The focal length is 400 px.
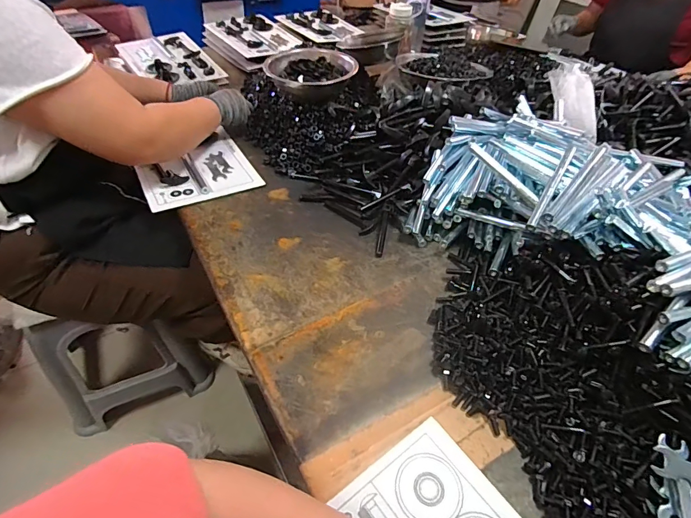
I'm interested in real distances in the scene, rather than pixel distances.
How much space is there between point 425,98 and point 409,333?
49.3cm

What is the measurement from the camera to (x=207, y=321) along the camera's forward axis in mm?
1000

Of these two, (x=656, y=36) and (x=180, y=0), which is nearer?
(x=656, y=36)

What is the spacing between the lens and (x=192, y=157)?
891 mm

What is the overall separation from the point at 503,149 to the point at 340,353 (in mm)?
457

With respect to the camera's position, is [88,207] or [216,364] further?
[216,364]

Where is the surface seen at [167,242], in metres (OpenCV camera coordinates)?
(-0.344, -0.032, 0.769)

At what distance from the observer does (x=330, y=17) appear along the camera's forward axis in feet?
5.11

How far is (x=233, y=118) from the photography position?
0.94 metres

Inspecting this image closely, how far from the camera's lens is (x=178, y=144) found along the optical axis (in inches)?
32.19

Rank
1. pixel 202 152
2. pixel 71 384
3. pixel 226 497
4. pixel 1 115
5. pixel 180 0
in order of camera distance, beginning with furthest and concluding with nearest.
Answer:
pixel 180 0 > pixel 71 384 > pixel 202 152 > pixel 1 115 > pixel 226 497

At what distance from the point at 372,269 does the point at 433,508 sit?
36.0 cm

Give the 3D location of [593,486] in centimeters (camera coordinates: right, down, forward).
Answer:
(27.1, 24.9, 43.5)

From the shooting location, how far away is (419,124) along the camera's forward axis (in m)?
0.79

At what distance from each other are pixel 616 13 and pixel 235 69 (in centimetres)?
148.4

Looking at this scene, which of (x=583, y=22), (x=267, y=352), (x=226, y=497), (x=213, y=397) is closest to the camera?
(x=226, y=497)

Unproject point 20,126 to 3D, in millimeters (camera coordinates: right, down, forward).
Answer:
(-531, -217, 648)

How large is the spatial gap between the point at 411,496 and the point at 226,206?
603mm

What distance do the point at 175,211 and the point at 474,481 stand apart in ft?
2.21

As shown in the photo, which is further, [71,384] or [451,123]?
[71,384]

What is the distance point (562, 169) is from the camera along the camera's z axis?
24.49 inches

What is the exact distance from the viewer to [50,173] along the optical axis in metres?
0.71

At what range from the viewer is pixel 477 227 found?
718 mm
